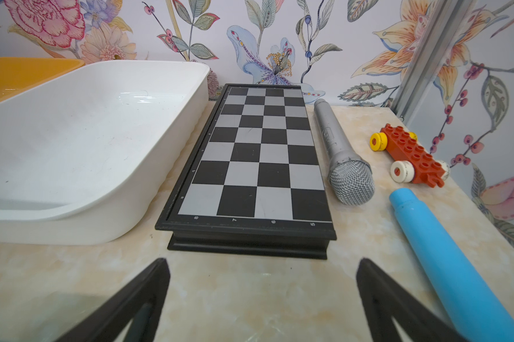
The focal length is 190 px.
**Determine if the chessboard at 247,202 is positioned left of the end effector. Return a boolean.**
True

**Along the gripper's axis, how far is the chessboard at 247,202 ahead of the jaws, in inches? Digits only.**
3.6

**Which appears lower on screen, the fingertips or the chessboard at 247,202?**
The fingertips

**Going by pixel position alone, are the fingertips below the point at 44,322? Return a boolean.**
False

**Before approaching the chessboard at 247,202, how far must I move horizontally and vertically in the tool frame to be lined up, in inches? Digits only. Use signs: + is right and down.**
-0.7, 1.2

